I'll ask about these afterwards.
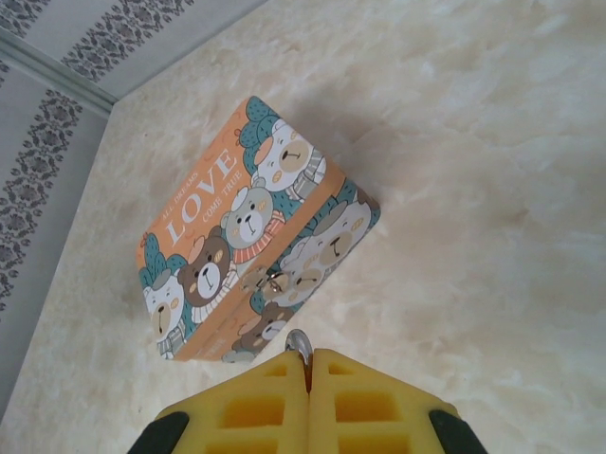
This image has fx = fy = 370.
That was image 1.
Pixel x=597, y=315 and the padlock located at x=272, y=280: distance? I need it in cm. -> Around 17.5 centimeters
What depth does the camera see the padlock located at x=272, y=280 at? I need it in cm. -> Around 24.7 centimeters
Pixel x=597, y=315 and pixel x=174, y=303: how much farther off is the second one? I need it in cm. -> Around 8.9 centimeters
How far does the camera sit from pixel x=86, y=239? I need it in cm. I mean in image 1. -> Around 61.0 centimeters
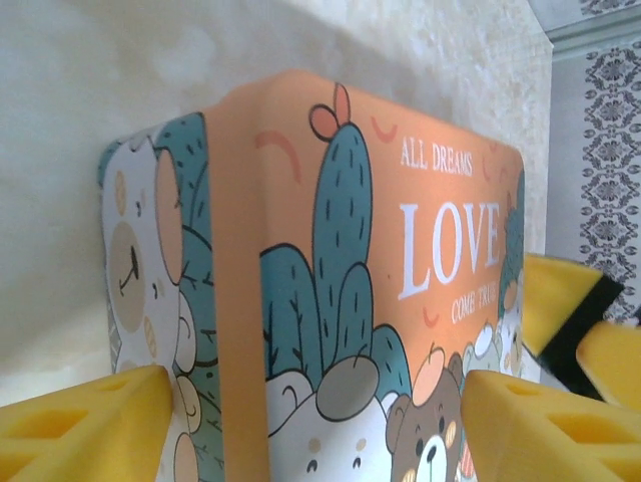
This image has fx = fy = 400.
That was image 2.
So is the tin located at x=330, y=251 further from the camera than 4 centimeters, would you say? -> Yes
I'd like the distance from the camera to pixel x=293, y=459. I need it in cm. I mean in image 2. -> Around 7.3 centimeters
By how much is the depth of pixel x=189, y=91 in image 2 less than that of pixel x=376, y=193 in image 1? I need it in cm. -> 14.3 centimeters
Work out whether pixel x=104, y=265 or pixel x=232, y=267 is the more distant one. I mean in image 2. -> Pixel x=104, y=265
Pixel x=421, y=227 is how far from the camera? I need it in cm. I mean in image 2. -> Around 10.7 centimeters
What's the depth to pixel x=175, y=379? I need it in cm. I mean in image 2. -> Around 9.1 centimeters
